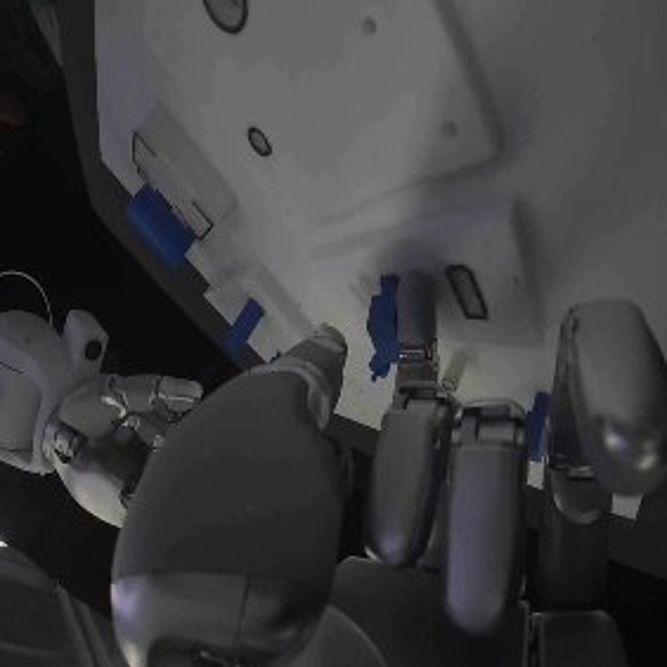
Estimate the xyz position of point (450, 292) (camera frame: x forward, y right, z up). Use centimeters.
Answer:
(12.3, 4.7, 1.4)

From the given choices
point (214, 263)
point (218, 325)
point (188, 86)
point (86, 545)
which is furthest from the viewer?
point (86, 545)

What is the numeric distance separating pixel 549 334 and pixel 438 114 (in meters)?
0.084

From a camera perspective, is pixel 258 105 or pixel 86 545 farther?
pixel 86 545

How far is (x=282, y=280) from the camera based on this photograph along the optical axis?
0.753 ft

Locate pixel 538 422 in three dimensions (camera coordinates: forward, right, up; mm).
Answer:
(132, 99, -33)

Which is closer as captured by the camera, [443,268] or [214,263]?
[443,268]

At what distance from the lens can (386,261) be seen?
13.4 cm

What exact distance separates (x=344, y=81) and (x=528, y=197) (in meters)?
0.062

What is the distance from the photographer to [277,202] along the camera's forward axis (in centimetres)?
15.2

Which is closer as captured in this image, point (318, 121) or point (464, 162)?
point (464, 162)

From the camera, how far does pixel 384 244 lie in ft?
0.422

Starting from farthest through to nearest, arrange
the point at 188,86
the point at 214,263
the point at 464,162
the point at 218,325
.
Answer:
the point at 218,325, the point at 214,263, the point at 188,86, the point at 464,162

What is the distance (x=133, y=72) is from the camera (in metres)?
0.150

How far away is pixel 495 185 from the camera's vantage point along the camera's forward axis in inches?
3.51

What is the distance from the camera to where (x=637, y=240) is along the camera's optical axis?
66 millimetres

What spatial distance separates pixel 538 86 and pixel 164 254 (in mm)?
271

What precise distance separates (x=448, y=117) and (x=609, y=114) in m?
0.042

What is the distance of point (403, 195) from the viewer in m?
0.116

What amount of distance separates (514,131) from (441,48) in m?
0.028

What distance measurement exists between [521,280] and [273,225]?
138 mm

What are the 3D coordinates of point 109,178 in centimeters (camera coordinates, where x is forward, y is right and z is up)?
(32.4, -27.0, 15.5)

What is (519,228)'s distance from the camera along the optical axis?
90 millimetres
